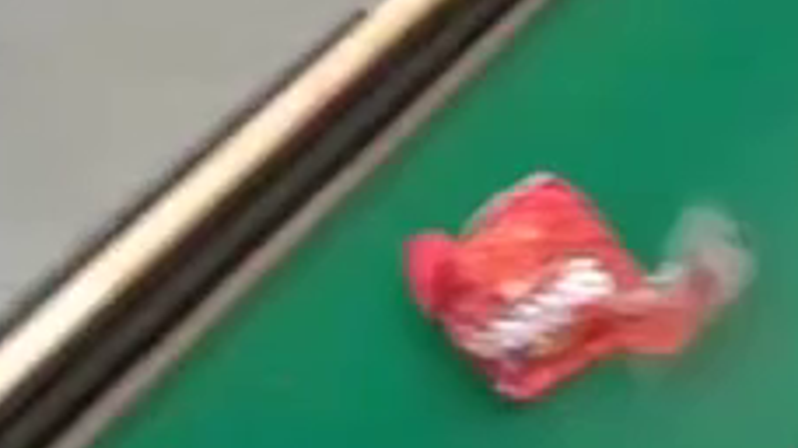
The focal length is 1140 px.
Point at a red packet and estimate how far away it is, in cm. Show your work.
Pixel: (533, 288)
Endpoints: (533, 180), (619, 353)
Span in the image = sqrt((619 - 533)**2 + (353 - 180)**2) = 193 px
True span ~ 7.3 cm
Distance = focal length * true span / span in the image = 1140 * 7.3 / 193 = 43.1 cm
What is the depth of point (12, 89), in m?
1.47
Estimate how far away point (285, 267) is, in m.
0.41
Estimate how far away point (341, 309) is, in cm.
40.7
